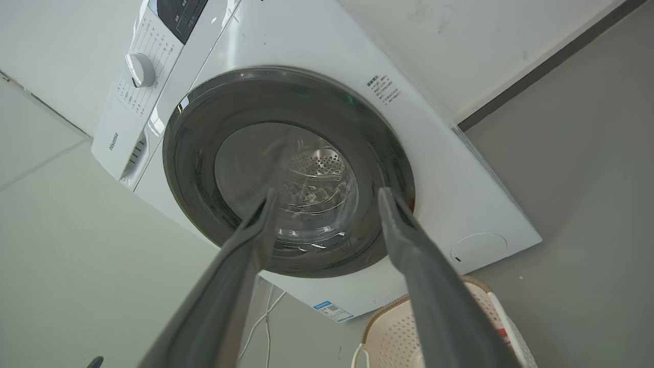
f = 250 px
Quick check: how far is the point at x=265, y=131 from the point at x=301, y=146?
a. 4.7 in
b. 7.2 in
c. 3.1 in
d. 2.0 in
c
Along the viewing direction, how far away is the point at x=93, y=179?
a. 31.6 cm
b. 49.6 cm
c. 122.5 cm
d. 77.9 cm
c
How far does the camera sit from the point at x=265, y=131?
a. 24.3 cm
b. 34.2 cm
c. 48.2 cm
c
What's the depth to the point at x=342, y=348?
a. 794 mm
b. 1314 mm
a
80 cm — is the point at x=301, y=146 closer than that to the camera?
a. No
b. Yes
b
